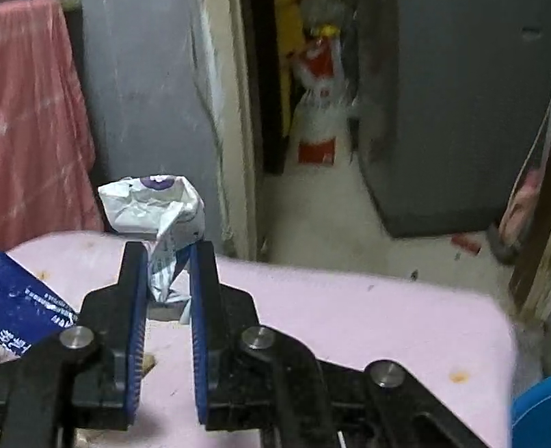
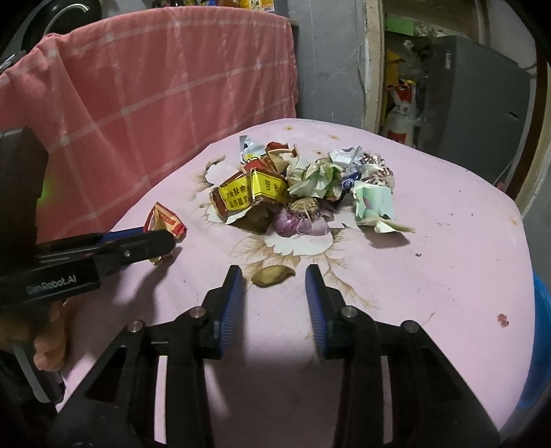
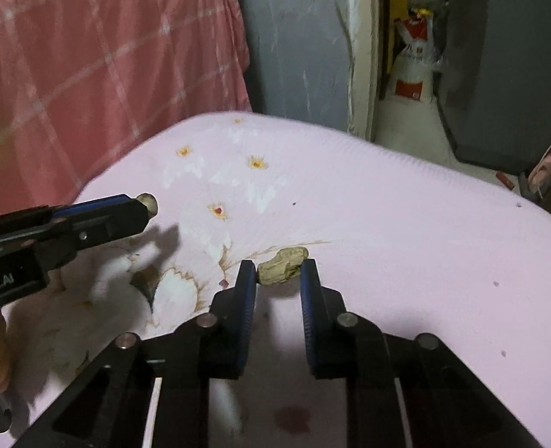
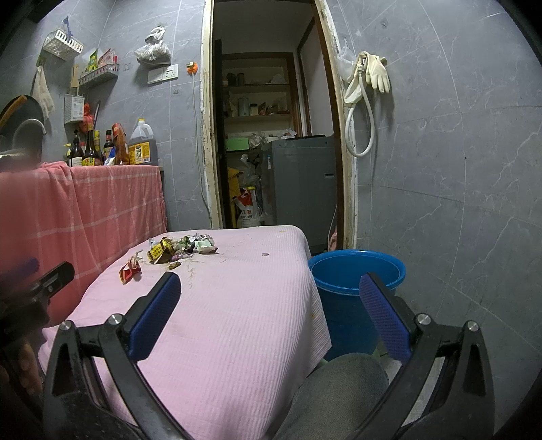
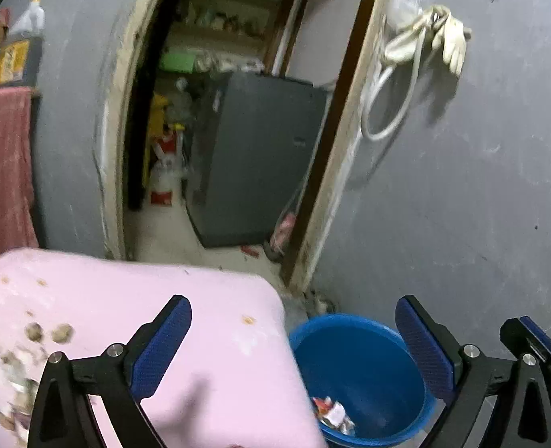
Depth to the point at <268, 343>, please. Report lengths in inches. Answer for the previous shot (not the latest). 7.9 inches.
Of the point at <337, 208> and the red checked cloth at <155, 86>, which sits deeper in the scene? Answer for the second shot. The red checked cloth at <155, 86>.
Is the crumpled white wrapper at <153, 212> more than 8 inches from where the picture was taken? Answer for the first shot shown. Nope.
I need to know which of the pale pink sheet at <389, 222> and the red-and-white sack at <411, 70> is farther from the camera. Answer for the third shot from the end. The red-and-white sack.
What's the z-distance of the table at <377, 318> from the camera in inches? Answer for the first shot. 11.6 inches.
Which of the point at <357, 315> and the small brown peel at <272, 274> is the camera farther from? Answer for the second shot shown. The small brown peel at <272, 274>.
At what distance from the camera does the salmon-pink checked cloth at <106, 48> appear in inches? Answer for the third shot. 8.2 inches.
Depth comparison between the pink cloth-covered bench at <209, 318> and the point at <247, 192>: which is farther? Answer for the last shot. The point at <247, 192>.
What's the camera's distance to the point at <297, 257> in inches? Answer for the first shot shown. 47.3 inches.
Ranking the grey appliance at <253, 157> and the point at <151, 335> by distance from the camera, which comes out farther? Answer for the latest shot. The grey appliance at <253, 157>.
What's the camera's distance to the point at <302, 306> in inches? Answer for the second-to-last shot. 10.9 inches.
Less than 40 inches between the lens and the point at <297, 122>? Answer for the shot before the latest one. Nope.
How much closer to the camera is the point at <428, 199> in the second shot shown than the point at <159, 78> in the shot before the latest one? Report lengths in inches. 24.2 inches.
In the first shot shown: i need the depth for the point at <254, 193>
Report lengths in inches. 31.1 inches.
